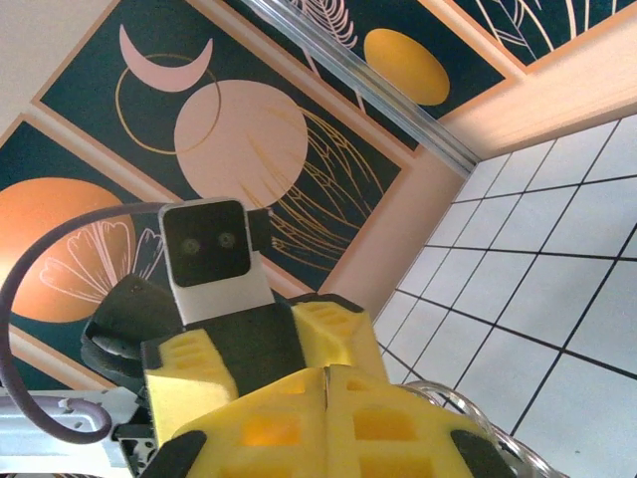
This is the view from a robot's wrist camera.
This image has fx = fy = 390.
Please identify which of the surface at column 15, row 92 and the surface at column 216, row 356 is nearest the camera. surface at column 216, row 356
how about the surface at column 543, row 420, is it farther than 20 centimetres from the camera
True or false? True.
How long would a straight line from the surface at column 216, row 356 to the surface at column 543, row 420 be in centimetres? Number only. 30.9
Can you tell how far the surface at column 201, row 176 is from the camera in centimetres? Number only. 74.1
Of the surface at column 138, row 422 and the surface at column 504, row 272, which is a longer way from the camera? surface at column 504, row 272
